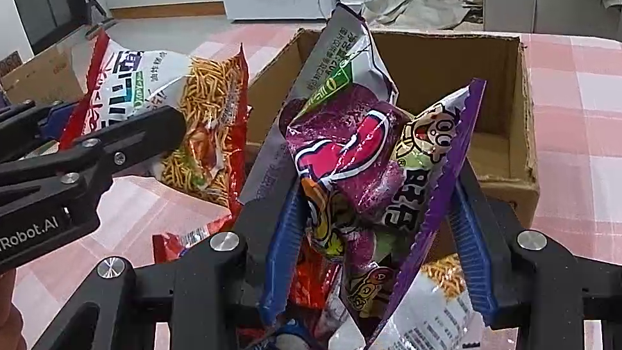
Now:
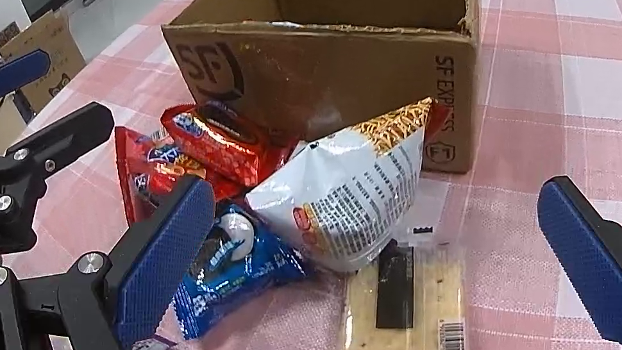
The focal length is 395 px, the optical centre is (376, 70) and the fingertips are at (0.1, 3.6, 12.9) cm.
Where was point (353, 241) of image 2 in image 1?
out of view
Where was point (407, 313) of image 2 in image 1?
out of view
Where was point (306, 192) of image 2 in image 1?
[381, 337]
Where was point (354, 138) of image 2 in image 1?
[423, 284]
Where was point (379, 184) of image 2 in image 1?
[449, 327]
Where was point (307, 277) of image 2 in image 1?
out of view
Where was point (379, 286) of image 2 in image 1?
out of view
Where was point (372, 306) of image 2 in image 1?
out of view
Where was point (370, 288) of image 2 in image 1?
out of view
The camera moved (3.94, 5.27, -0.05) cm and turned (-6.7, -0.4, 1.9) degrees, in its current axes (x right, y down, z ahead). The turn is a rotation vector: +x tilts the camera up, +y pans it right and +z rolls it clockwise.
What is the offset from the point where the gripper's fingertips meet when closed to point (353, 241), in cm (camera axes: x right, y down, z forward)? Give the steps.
In image 1: out of view, so can't triangulate
Depth by eye ≈ 17.2 cm
Right of the camera ≈ -1.1 cm
Down from the camera ≈ 8.0 cm
Offset = (right, down, depth) - fingertips = (-1.1, 8.0, 17.2) - (0.1, 3.6, 12.9) = (-1.2, 4.4, 4.3) cm
If I closed now, would that point be between the fingertips? no
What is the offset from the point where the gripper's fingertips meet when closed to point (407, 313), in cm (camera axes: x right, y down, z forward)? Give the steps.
In image 1: out of view, so can't triangulate
Depth by eye ≈ 17.4 cm
Right of the camera ≈ 1.6 cm
Down from the camera ≈ 12.4 cm
Offset = (right, down, depth) - fingertips = (1.6, 12.4, 17.4) - (0.1, 3.6, 12.9) = (1.5, 8.8, 4.5) cm
If I closed now, would that point be between the fingertips? no
